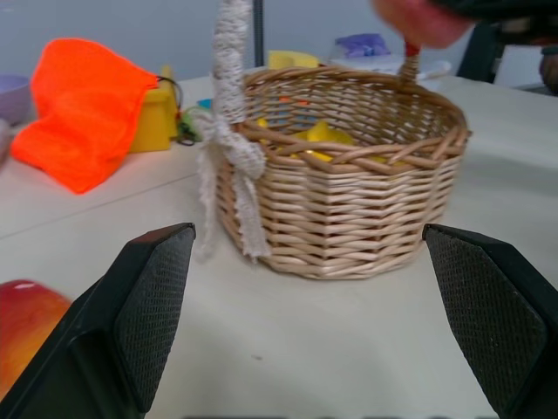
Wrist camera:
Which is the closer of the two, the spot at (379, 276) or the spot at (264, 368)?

Of the spot at (379, 276) and the spot at (264, 368), the camera is closer to the spot at (264, 368).

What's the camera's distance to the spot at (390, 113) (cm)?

The depth of the spot at (390, 113) is 32.8 cm.

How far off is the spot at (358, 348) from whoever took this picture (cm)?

The spot at (358, 348) appears at a camera distance of 19.7 cm.

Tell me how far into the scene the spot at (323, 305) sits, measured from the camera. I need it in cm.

The spot at (323, 305) sits 22.5 cm from the camera.

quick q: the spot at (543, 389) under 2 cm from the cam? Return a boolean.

False

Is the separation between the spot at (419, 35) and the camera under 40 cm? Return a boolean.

True

